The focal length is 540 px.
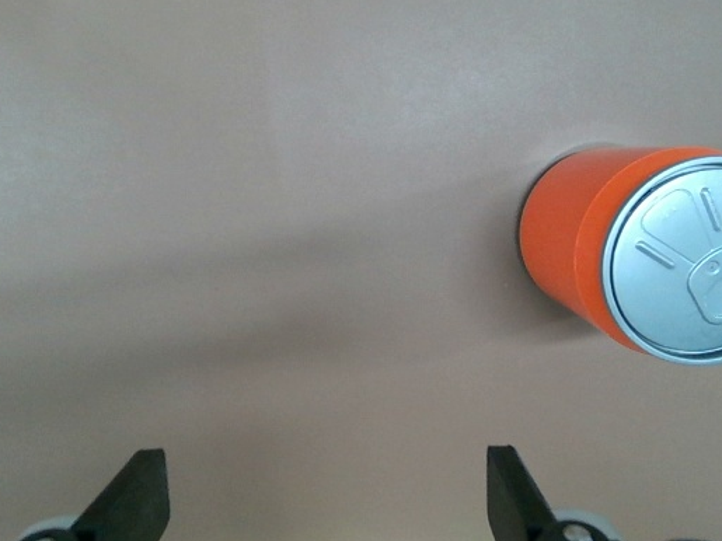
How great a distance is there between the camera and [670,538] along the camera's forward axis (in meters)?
0.703

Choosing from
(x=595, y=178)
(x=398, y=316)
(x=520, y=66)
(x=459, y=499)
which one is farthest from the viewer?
(x=459, y=499)

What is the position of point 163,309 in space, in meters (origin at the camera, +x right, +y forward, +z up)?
(-0.235, 0.645, -0.046)

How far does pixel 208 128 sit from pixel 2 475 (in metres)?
0.521

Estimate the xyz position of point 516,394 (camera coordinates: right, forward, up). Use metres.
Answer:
(0.190, 0.663, -0.151)

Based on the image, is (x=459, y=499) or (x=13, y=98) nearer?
(x=13, y=98)

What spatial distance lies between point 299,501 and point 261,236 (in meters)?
0.345

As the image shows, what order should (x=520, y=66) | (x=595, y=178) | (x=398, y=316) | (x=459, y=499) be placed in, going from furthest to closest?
(x=459, y=499) > (x=398, y=316) > (x=520, y=66) > (x=595, y=178)

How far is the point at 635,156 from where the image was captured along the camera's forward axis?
18.08 inches

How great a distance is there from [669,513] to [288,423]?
1.646ft

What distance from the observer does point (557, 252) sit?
20.01 inches

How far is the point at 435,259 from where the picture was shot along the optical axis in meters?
0.628

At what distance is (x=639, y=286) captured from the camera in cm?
42.6

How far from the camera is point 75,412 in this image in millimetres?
676

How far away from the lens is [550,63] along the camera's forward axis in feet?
1.901

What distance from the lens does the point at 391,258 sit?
628 millimetres

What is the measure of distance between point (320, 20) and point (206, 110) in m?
0.157

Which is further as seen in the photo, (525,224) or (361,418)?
(361,418)

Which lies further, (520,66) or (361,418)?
(361,418)

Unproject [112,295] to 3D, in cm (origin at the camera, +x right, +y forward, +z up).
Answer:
(-29.4, 64.3, -2.9)

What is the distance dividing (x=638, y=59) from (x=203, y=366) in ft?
1.990

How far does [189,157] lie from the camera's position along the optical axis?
60.6cm

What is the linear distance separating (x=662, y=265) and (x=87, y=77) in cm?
60.0
